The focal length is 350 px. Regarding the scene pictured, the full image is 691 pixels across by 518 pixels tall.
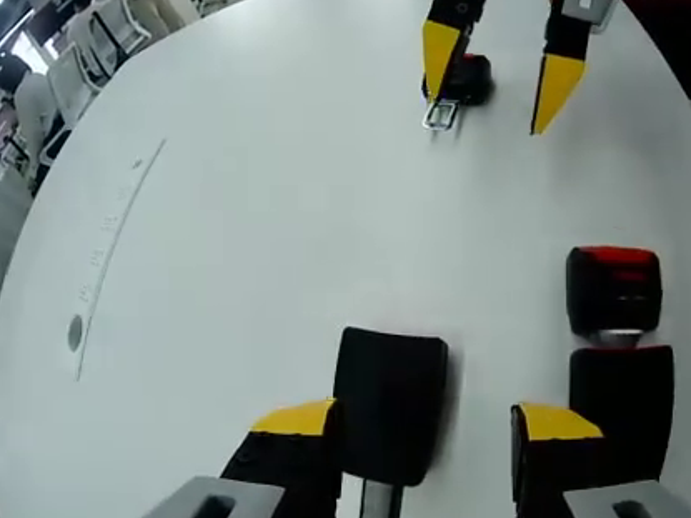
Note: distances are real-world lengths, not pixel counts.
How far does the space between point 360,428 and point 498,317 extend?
9.1 centimetres

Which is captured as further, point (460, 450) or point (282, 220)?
point (282, 220)

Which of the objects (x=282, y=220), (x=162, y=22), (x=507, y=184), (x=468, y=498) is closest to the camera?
(x=468, y=498)

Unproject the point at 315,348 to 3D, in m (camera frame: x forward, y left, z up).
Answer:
(0.201, 0.019, -0.052)

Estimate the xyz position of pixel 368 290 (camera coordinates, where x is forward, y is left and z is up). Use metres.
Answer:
(0.205, -0.013, -0.018)

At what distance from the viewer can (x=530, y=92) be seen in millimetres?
228

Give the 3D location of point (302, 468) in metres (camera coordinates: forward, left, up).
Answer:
(0.071, 0.012, -0.048)

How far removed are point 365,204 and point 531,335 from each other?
133 millimetres

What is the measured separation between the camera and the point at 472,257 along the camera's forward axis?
19.1 cm

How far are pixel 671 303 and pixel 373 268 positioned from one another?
0.18 metres

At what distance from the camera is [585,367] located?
0.399 feet

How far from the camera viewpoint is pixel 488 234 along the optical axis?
19.4 centimetres

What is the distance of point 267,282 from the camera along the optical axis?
0.762ft

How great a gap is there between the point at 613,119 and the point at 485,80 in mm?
107

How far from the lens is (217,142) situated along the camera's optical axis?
0.33 m

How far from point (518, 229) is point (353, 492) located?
17.6 cm

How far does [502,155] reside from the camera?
21.2cm

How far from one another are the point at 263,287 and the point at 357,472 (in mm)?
130

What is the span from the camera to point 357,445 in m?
0.15

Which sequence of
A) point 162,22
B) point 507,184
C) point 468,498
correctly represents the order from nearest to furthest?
point 468,498 → point 507,184 → point 162,22

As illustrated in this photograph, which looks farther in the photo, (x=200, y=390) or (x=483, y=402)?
(x=200, y=390)

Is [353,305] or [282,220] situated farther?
[282,220]

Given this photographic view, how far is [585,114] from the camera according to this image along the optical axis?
8.01 inches
